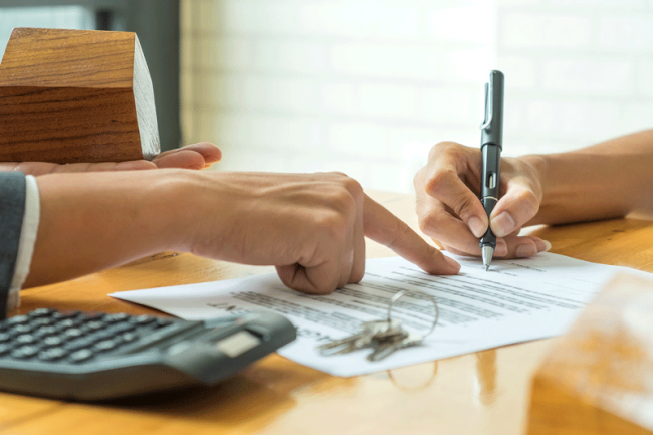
Input: closest to cam between the black pen located at (491, 158) and the contract paper?
(A) the black pen
(B) the contract paper
Output: B
Input: distance from camera to the metal key located at (361, 337)?
(A) 124 cm
(B) 26 cm
(C) 57 cm
Output: C
Input: How far is the contract paper located at (457, 301) from the pen clip located at (488, 105)?
(A) 29 cm
(B) 51 cm
(C) 16 cm
Output: A
Input: What's the range from the camera to the key ring?
(A) 114 cm
(B) 67 cm
Output: B
Input: how far the set of keys located at (380, 336) from the point at (500, 259)
(A) 27 cm
(B) 46 cm
Output: A
Input: whats closer to the camera the set of keys or the point at (500, 259)
(A) the set of keys
(B) the point at (500, 259)
Output: A
